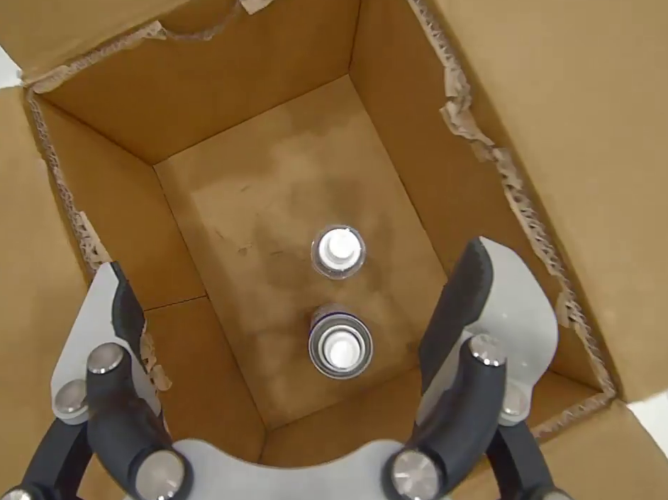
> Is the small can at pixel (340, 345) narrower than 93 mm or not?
yes
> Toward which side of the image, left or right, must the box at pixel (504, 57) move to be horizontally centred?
left
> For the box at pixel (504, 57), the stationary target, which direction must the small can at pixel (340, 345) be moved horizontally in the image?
right
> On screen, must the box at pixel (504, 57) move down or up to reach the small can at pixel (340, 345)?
down
